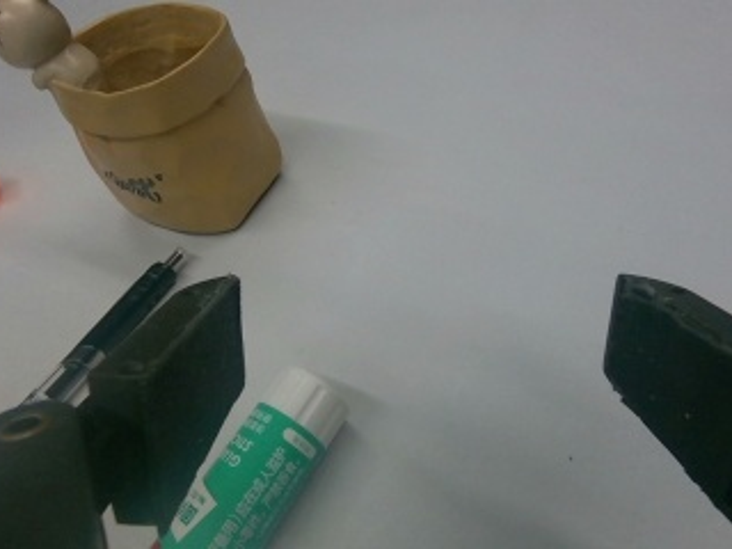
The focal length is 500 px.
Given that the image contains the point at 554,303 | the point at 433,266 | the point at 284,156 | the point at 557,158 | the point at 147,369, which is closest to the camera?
the point at 147,369

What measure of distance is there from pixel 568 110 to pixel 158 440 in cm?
23.9

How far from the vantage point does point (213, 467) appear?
13.9 cm

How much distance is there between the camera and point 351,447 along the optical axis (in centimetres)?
15.8

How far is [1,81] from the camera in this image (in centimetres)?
39.4

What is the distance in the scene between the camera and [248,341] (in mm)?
191

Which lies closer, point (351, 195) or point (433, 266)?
point (433, 266)

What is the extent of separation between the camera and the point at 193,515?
0.422 ft

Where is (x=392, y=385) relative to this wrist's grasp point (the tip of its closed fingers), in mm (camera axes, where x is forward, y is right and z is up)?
(56, -3, -31)

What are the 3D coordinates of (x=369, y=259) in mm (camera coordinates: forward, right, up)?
(206, 2, 6)

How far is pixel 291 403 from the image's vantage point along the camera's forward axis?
146 millimetres

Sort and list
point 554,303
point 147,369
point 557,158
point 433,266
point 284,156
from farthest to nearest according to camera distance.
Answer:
1. point 284,156
2. point 557,158
3. point 433,266
4. point 554,303
5. point 147,369

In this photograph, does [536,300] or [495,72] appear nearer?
[536,300]

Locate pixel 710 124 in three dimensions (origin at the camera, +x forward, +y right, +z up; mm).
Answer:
(218, 155, 67)

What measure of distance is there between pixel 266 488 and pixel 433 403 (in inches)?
2.27

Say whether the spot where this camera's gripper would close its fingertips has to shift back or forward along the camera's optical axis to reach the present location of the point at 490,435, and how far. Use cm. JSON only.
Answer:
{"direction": "forward", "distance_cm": 3.9}

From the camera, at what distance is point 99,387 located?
6.5 centimetres

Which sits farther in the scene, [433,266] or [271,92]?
[271,92]

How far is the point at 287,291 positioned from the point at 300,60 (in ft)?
0.631

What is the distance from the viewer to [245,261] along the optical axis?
218mm

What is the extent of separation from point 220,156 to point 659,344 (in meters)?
0.177

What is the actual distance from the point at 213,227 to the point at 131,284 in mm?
44

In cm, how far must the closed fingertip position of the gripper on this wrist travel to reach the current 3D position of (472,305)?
7.5

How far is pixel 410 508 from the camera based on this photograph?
14.3cm

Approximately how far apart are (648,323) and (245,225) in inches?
7.30

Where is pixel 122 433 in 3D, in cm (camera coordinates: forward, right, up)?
(6.6, -3.2, -2.1)

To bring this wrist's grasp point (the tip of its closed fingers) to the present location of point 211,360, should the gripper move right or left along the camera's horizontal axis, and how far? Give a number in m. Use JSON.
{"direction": "left", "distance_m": 0.038}
